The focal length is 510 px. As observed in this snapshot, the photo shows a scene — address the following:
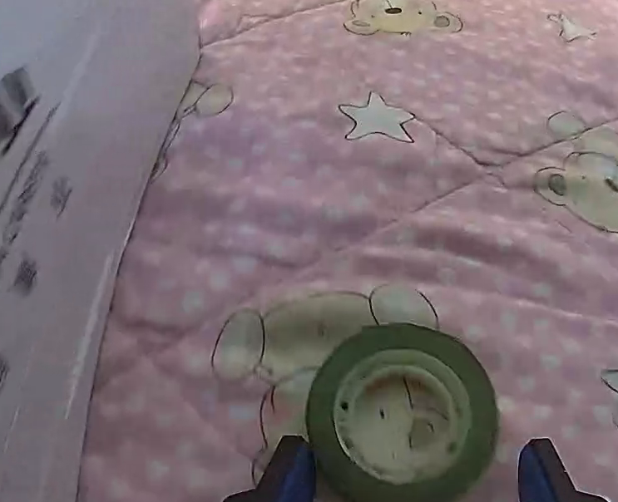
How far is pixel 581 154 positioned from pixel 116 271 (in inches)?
6.57

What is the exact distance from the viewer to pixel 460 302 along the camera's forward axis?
0.461ft

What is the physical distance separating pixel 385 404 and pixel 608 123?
15.1 centimetres

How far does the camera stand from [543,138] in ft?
0.58

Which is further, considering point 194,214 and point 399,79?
point 399,79

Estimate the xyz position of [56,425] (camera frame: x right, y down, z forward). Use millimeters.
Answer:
(-63, 39, 108)

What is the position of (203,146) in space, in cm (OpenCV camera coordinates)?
(-3.8, -3.7, 17.4)

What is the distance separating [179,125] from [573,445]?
167 millimetres

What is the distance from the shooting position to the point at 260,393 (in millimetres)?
129

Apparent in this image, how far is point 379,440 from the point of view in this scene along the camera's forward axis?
12.2 centimetres

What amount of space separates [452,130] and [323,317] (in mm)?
86

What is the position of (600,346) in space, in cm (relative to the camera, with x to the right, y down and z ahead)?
(8.6, 2.7, 13.1)

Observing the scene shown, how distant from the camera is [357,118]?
0.18m

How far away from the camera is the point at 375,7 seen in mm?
221

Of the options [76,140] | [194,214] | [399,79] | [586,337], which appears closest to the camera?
[76,140]

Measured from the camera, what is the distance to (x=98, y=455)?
121 mm

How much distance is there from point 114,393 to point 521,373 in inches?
4.44

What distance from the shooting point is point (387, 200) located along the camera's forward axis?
0.16 metres

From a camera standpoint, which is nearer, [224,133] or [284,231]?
[284,231]

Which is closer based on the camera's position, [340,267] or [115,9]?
[115,9]

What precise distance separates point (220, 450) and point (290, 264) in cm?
5.6

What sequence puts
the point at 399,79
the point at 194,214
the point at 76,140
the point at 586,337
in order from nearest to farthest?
the point at 76,140, the point at 586,337, the point at 194,214, the point at 399,79

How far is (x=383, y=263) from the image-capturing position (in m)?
0.15
